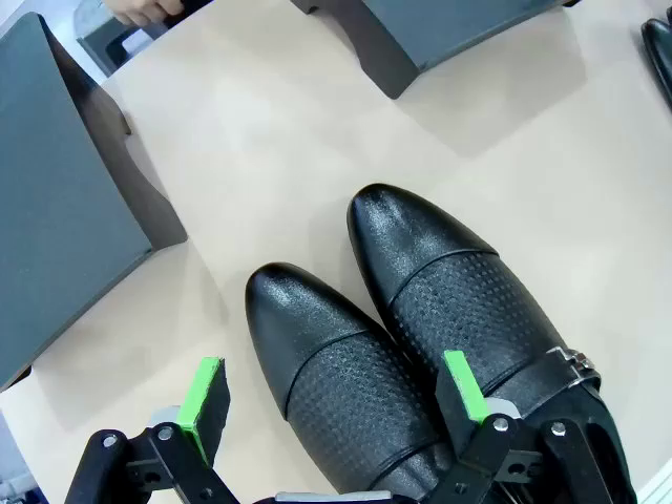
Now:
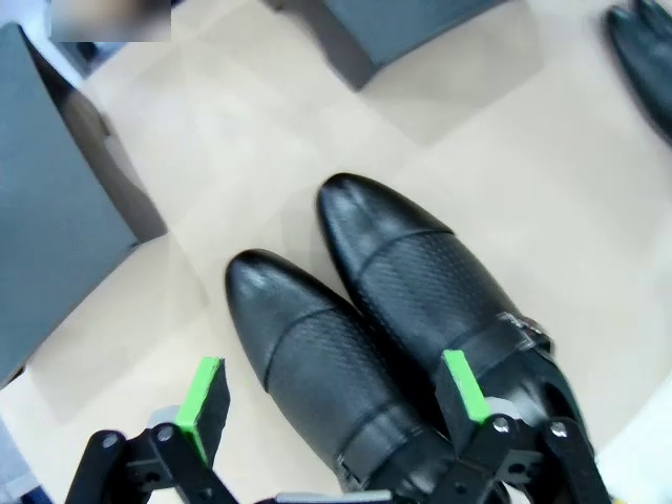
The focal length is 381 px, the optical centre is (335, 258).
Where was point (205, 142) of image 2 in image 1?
[231, 146]
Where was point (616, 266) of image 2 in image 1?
[659, 293]
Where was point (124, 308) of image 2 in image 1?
[137, 318]
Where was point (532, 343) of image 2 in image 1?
[581, 379]
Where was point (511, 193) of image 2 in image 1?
[556, 213]
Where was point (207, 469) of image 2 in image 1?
on the gripper
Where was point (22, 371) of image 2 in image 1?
[28, 372]
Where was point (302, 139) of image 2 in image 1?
[336, 146]
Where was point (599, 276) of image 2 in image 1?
[641, 304]
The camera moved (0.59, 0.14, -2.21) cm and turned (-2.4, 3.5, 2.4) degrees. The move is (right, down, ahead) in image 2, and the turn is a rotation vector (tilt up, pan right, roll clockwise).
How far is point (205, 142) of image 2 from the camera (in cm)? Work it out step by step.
In image 1: (231, 146)
Lens distortion: too large to triangulate
Depth ≈ 29.5 cm
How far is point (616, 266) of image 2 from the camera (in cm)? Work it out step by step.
In image 1: (659, 293)
Lens distortion: too large to triangulate
Depth ≈ 27.1 cm
